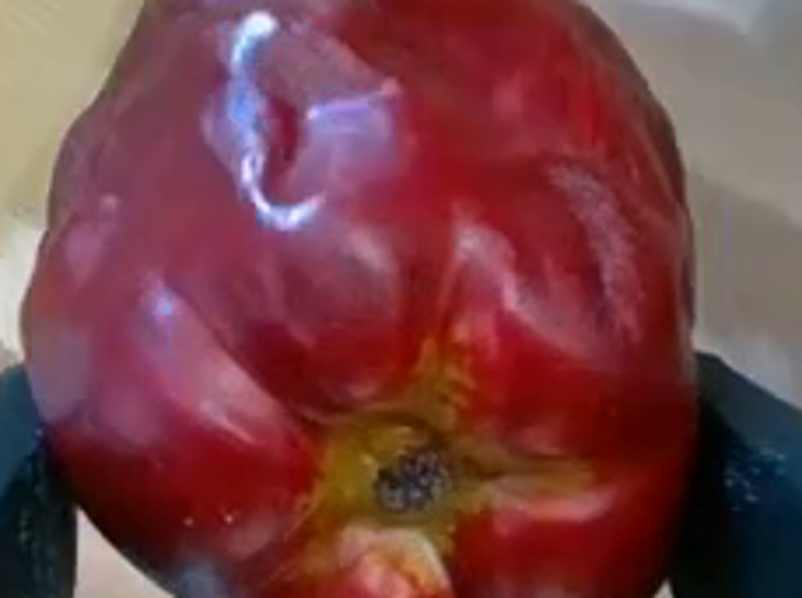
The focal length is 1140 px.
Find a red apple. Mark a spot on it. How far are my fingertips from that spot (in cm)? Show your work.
Where the fingertips would meet: at (363, 412), depth ≈ 10.9 cm
Red apple: at (358, 309), depth ≈ 7.7 cm
Ahead = object depth − fingertip depth = 7.7 − 10.9 = -3.2 cm
Right of the fingertips ≈ -0.3 cm
Down from the fingertips ≈ -1.2 cm
Distance = √(ahead² + right² + down²) = √((-3.2)² + (-0.3)² + (-1.2)²) = 3.4 cm
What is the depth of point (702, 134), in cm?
24.0
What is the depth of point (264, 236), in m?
0.080
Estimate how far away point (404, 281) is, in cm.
7.7
